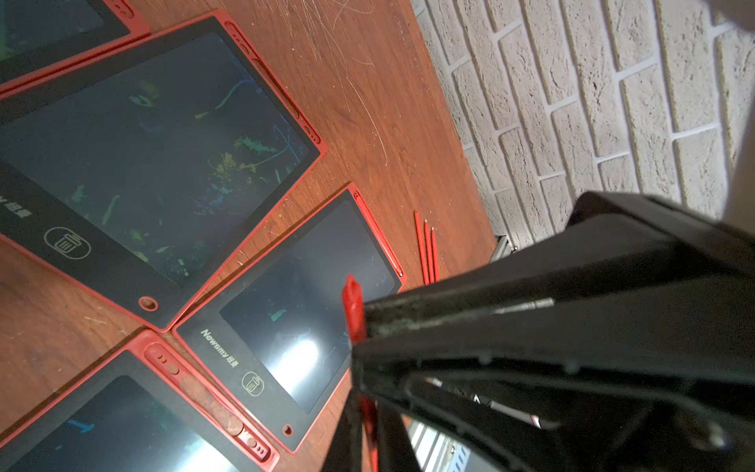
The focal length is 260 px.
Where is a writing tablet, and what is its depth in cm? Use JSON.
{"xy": [266, 335], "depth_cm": 22.5}
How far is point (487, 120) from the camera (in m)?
0.53
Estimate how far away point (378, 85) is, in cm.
37.8
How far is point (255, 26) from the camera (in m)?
0.26
